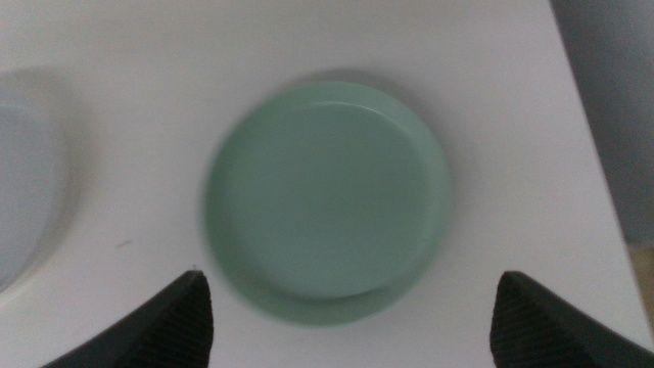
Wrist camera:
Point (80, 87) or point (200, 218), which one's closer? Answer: point (200, 218)
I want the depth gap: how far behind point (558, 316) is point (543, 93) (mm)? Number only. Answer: 280
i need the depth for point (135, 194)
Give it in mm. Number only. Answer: 381
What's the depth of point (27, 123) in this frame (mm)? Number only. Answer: 409
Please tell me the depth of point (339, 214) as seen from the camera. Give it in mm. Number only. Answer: 358
